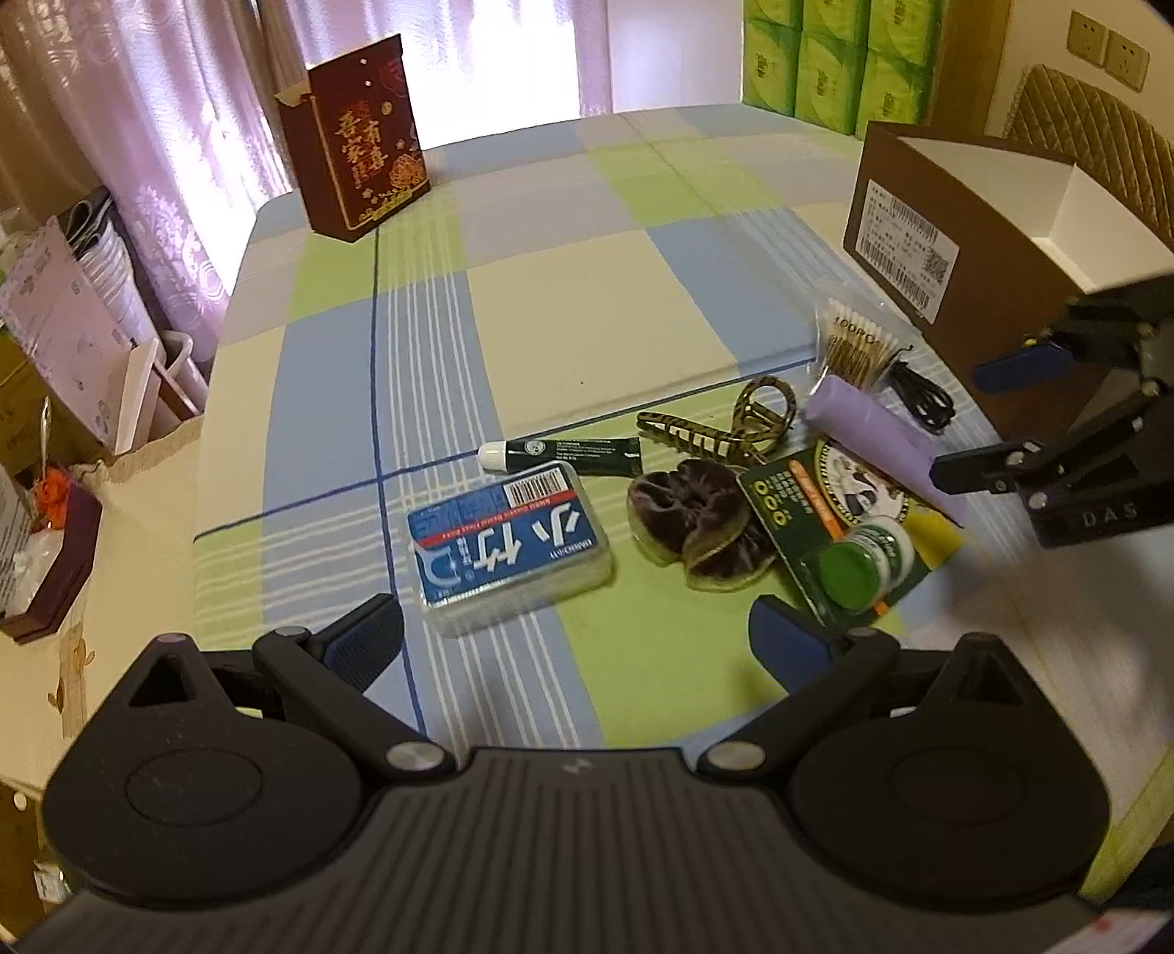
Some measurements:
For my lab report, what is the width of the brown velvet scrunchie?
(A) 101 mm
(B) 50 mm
B

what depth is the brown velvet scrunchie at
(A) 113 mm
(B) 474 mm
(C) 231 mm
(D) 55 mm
C

